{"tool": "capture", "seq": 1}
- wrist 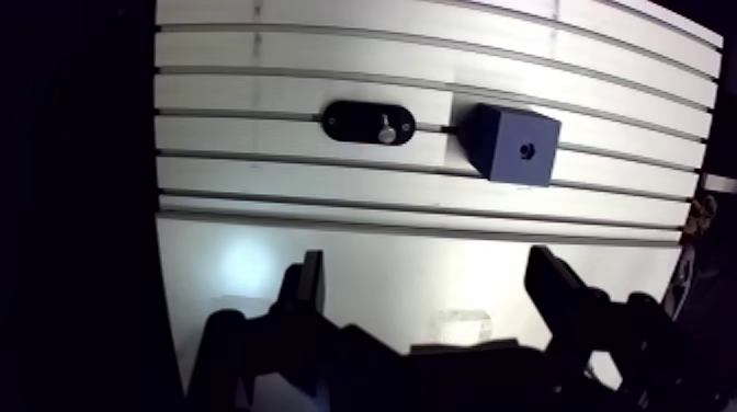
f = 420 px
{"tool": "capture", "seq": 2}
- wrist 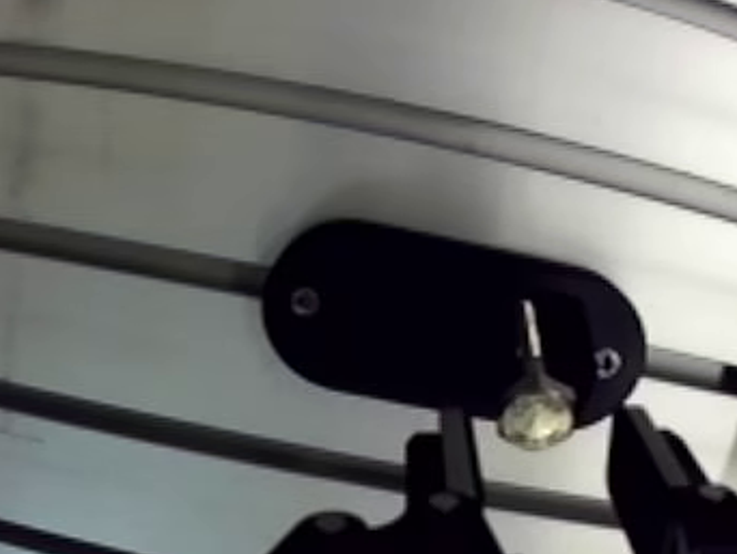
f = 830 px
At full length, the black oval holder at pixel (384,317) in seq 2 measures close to 0.11m.
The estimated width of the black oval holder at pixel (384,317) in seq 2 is 0.04m.
